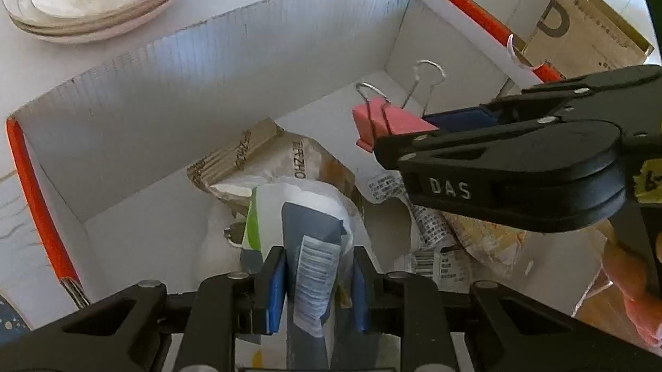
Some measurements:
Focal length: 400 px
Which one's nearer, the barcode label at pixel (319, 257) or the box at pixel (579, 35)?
The barcode label.
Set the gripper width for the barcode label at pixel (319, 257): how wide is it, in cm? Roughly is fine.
1 cm.
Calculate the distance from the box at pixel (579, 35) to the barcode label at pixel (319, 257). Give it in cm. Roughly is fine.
155 cm.
